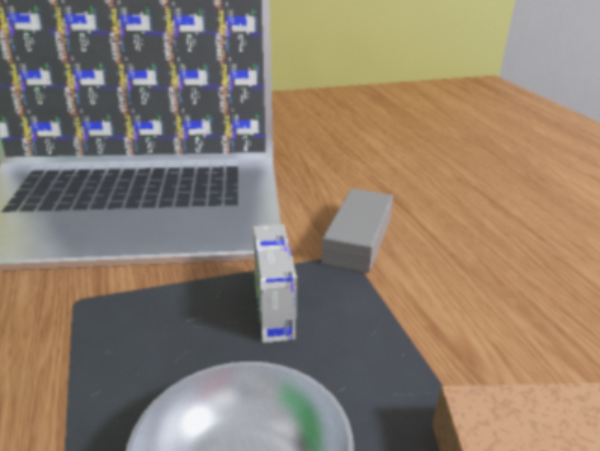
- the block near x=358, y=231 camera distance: 55.5 cm.
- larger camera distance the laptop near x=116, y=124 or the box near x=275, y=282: The laptop.
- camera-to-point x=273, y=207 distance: 64.3 cm.
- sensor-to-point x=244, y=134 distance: 74.9 cm.
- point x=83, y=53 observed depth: 69.4 cm.
